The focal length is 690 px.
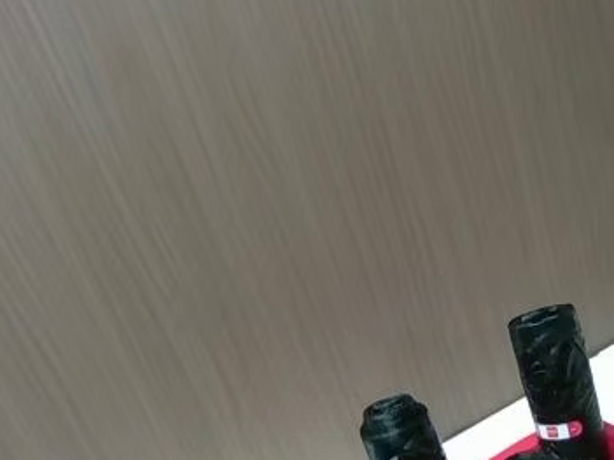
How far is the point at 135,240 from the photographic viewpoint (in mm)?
526

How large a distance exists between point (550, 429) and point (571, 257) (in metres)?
0.261

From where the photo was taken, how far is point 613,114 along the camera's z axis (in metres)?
0.636

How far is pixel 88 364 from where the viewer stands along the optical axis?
20.48 inches

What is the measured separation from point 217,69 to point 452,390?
34.2cm

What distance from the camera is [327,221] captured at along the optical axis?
1.862 feet

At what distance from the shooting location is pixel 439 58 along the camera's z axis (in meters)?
0.582

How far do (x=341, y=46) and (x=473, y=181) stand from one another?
0.161 metres

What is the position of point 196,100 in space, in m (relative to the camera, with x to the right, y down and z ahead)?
(-0.079, -0.094, 0.533)

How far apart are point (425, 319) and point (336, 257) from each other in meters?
0.102

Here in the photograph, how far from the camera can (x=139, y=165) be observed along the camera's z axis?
0.524 metres

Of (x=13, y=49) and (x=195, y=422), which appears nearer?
(x=13, y=49)

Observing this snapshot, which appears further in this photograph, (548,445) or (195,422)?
(195,422)

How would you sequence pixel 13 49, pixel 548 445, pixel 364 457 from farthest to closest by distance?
pixel 364 457 → pixel 13 49 → pixel 548 445

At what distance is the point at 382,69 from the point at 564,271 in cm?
26.3

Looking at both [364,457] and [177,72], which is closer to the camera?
[177,72]

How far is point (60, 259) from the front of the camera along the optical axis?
1.680 ft

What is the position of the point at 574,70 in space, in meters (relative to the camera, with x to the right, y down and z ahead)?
(0.245, -0.147, 0.619)

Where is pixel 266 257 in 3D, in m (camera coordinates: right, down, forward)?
(-0.030, 0.023, 0.555)

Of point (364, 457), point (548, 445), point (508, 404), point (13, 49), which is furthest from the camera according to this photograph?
point (508, 404)

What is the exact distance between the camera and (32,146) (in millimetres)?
504

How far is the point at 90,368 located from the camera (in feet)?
1.709

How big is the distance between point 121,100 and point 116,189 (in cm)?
6.3
